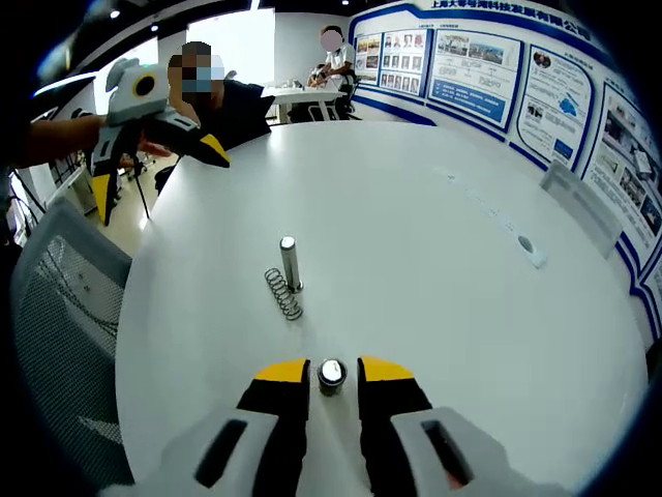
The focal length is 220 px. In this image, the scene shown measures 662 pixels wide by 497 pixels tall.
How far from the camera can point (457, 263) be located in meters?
0.23

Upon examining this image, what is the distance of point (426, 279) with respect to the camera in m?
0.22

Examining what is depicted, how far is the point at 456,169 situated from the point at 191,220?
561 millimetres

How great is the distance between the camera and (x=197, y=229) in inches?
10.04

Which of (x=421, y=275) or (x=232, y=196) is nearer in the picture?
(x=421, y=275)

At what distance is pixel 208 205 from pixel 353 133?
0.46 m

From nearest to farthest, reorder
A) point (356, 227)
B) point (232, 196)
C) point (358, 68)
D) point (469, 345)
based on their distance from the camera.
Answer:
point (469, 345), point (356, 227), point (232, 196), point (358, 68)

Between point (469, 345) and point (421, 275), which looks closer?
point (469, 345)

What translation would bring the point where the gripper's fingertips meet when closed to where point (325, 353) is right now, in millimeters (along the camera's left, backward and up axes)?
(12, -36, -15)

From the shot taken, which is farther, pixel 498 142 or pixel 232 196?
pixel 498 142

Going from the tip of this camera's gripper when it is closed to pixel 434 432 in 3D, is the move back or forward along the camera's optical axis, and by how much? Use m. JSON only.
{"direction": "back", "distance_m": 0.080}

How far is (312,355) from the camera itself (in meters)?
0.16

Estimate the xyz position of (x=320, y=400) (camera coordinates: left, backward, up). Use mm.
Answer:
(11, -135, -105)

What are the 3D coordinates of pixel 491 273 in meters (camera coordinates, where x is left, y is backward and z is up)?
(-0.199, -0.225, -0.022)

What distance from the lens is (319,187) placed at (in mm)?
328

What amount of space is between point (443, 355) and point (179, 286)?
0.886ft

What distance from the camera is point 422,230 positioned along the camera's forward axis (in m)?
0.27

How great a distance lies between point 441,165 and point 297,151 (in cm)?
33.8

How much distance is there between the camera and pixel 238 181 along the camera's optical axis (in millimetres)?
343

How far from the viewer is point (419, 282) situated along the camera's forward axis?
21.3cm

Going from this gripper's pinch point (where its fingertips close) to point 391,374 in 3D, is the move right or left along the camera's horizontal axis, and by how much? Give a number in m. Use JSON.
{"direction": "right", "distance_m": 0.021}

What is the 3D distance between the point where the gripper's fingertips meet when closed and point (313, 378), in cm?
4.1

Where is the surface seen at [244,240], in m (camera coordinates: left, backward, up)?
(0.107, -0.243, 0.019)

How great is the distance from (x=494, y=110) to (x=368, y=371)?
2419 mm

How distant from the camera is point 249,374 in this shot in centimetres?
14.3

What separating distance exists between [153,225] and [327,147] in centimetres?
39.5

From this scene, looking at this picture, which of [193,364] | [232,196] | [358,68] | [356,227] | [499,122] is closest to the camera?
[193,364]
